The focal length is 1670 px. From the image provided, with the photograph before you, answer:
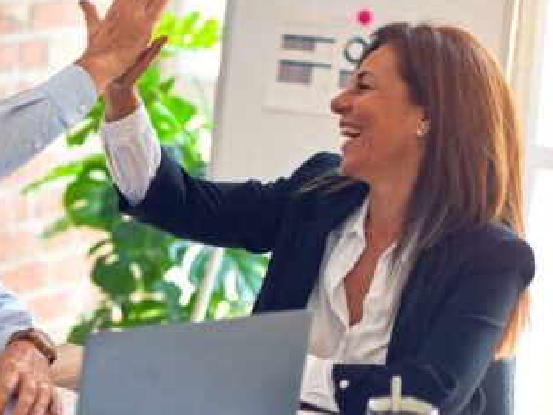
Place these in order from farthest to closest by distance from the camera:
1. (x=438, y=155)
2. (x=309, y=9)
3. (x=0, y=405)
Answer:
(x=309, y=9) > (x=438, y=155) > (x=0, y=405)

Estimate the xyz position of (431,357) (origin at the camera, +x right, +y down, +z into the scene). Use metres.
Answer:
(0.20, 0.20, 2.20)

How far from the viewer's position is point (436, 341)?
2.21 metres

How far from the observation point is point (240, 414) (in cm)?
185

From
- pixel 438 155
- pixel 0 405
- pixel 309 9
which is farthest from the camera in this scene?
pixel 309 9

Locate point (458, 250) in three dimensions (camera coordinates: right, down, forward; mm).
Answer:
(250, 60, 2326)

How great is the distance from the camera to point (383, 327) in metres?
2.36

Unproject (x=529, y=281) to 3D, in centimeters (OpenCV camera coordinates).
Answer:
(35, 10, 233)

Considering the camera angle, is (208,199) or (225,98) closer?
(208,199)

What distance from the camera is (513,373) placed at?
96.2 inches

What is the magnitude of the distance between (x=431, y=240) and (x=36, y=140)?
0.59 meters

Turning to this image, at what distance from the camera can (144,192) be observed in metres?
2.50

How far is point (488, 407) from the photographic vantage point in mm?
2416

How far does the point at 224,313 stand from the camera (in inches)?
148

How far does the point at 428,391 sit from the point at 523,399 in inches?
61.2

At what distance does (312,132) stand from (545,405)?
2.77ft

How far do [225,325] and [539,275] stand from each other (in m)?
1.92

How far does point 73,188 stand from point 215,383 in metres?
1.84

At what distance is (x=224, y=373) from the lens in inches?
71.4

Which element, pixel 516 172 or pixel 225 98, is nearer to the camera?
pixel 516 172

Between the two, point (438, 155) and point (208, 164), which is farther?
point (208, 164)

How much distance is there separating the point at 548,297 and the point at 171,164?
1331mm

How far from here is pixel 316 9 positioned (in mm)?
3275
